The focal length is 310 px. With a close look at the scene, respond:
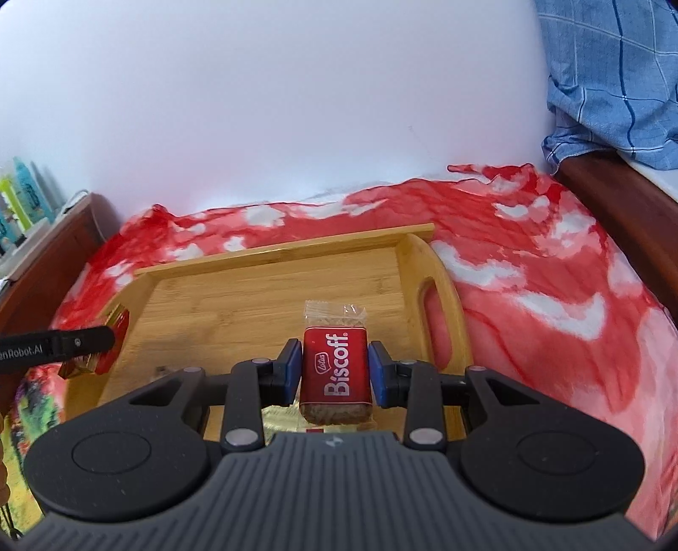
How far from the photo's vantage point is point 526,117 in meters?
0.431

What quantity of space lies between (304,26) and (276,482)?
0.529 metres

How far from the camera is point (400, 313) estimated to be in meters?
0.253

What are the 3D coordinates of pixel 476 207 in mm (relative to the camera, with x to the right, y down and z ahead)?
(186, -81, 381)

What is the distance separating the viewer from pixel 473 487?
4.1cm

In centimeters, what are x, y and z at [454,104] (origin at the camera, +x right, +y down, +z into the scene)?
(19.4, -27.1, 44.1)

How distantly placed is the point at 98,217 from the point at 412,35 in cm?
78.5

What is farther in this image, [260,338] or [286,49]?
[286,49]

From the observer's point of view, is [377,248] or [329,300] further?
[377,248]

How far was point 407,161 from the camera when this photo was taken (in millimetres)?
518

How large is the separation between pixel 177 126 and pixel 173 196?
0.155m

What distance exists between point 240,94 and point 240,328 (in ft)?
1.301

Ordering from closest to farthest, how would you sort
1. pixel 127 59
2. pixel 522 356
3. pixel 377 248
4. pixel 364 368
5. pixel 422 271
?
pixel 364 368 < pixel 522 356 < pixel 422 271 < pixel 377 248 < pixel 127 59

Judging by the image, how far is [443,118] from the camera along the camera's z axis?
0.460m

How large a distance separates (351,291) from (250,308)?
0.098 m

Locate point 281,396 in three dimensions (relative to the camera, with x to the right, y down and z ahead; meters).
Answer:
(-0.017, 0.039, 0.091)

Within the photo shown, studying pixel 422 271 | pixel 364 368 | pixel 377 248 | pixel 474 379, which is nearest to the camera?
pixel 474 379

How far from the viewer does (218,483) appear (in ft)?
0.137

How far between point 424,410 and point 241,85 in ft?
1.764

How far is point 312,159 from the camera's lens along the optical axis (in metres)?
0.529

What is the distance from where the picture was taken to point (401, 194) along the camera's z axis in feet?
1.455

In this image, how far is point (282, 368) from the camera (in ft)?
0.318

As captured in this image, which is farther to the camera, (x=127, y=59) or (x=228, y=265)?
(x=127, y=59)
